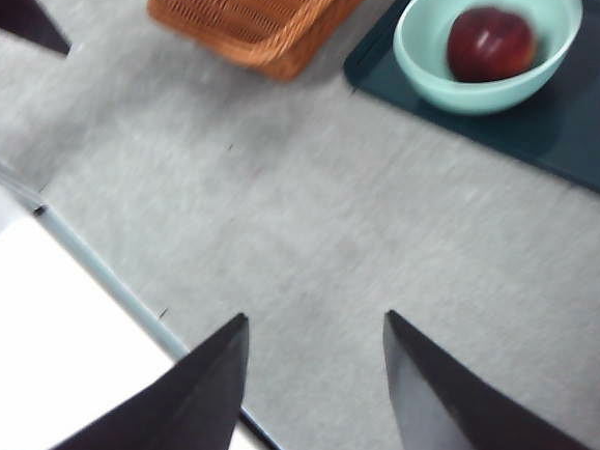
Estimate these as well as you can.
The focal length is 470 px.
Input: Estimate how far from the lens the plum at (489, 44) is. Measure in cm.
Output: About 31.4 centimetres.
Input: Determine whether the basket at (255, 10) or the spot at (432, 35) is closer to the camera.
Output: The spot at (432, 35).
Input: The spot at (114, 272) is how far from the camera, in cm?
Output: About 41.2 centimetres.
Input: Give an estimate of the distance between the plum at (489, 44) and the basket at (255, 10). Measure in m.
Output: About 0.271 metres.
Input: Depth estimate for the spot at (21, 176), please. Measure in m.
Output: About 0.516 metres.
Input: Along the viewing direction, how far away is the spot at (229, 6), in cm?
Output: About 50.8 centimetres.
